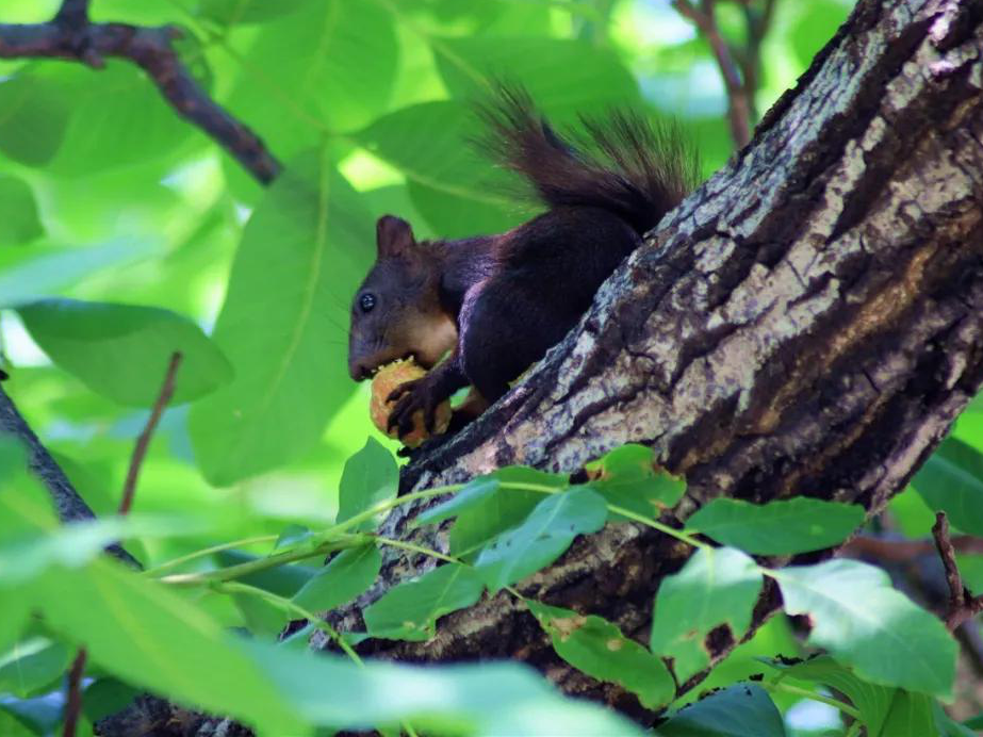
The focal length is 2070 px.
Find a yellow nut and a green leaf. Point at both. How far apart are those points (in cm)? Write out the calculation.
Yellow nut: pixel (387, 407), depth ≈ 99.2 cm
Green leaf: pixel (284, 322), depth ≈ 95.1 cm
Gap across the image ≈ 6.1 cm
Depth gap = 99.2 - 95.1 = 4.1 cm
Distance = sqrt(gap across the image^2 + depth gap^2) = sqrt(6.1^2 + 4.1^2) = 7.3 cm
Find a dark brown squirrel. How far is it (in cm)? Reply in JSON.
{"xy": [514, 262], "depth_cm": 94.9}
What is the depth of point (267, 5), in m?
0.94
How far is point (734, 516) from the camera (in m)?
0.64
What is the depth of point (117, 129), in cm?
102.9
